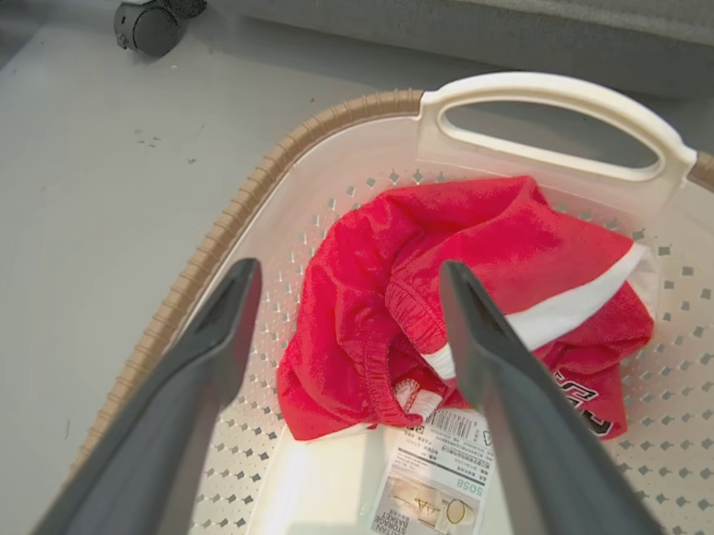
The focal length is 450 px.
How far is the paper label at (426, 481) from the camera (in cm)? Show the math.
Real size ~ 5.8 cm
Opposite edges: (386, 469), (483, 498)
Size in the image = sqrt((483 - 386)**2 + (498 - 469)**2) = 101 px
Distance from the camera = focal length * real size / size in the image = 450 * 5.8 / 101 = 25.8 cm
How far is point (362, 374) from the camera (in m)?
0.244
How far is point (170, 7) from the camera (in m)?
0.466
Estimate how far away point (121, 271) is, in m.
0.368
